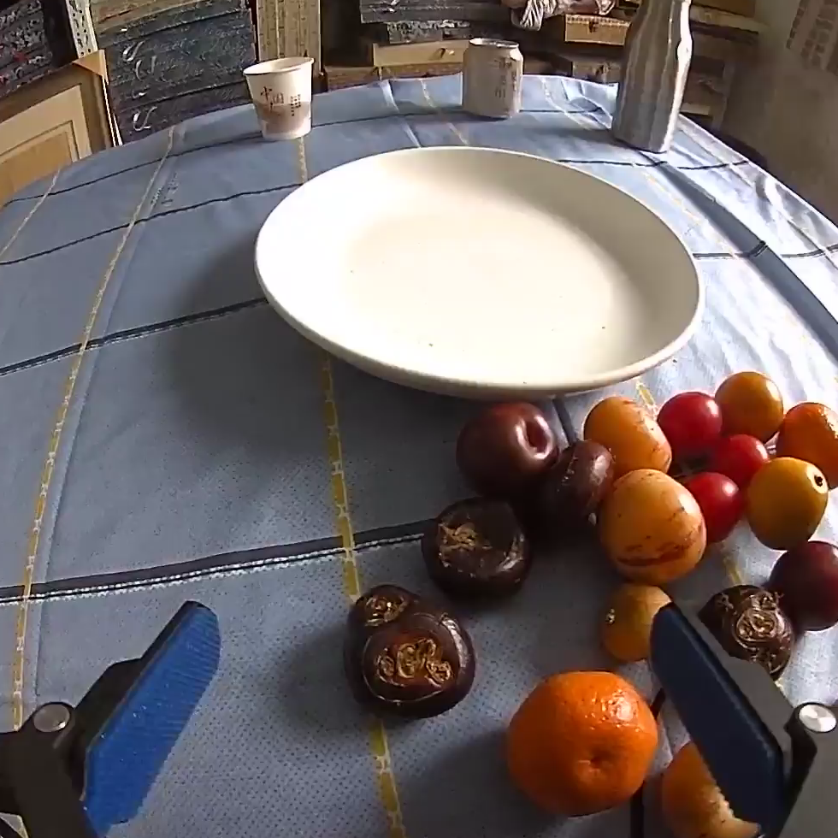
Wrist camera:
If the white plate located at (481, 274) stays put, which way does the small red tomato located at (719, 497) go to reach it, right or left? left
In this wrist-camera shot, is the small red tomato located at (719, 497) to the right or the left of the small orange located at (581, 736)? right
If the robot picked up the white plate located at (481, 274) and carried it to the small orange located at (581, 736), would that object end up farther from the camera or closer to it than where it started? closer
With respect to the camera, is the white plate located at (481, 274) moved farther or closer when it's brought to the dark purple-brown fruit located at (476, 551)? closer
Does the dark purple-brown fruit located at (476, 551) span less than 0.02 m in width? Answer yes or no. No
which direction does the small red tomato located at (719, 497) need to be dragged to reach the dark purple-brown fruit located at (476, 551), right or left? left
